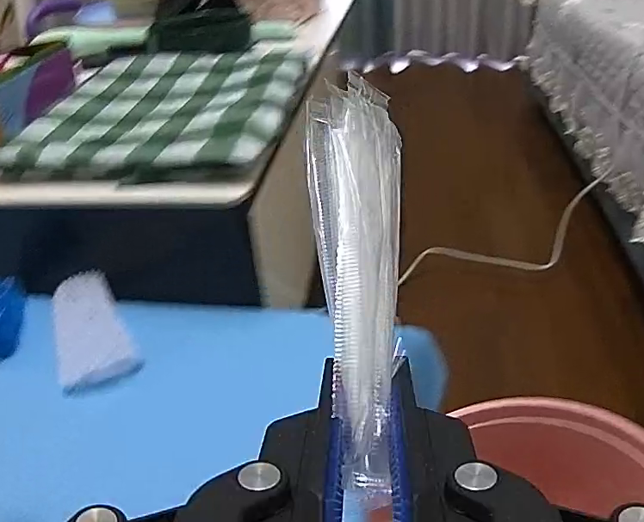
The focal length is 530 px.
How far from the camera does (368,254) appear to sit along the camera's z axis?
0.387ft

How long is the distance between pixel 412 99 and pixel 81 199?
146.9cm

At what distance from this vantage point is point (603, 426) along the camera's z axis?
33.6cm

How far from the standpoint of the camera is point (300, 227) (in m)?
0.576

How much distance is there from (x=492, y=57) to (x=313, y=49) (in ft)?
5.279

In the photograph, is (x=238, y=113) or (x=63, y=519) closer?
(x=63, y=519)

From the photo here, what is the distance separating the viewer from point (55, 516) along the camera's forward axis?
0.269 metres

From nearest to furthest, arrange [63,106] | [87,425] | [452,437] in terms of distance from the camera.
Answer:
[452,437]
[87,425]
[63,106]

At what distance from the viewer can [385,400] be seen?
105mm

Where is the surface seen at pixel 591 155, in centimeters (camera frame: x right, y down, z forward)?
(55.2, -21.8, 97.2)

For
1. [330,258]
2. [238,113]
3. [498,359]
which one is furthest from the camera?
[498,359]

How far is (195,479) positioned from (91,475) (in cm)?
7.1

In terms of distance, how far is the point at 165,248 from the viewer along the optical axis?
15.28 inches

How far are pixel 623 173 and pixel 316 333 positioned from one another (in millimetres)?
717

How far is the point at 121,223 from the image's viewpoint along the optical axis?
38.0cm

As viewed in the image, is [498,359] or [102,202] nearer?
[102,202]

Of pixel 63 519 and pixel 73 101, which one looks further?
pixel 73 101

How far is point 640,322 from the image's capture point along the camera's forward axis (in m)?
0.771

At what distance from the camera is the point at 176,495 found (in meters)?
0.284

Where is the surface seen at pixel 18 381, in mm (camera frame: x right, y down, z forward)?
(-239, 94, 358)

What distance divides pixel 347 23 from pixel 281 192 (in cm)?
65.7

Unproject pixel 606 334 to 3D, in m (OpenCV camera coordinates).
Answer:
(0.454, 0.122, 0.756)

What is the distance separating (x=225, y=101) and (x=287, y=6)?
17.75 inches
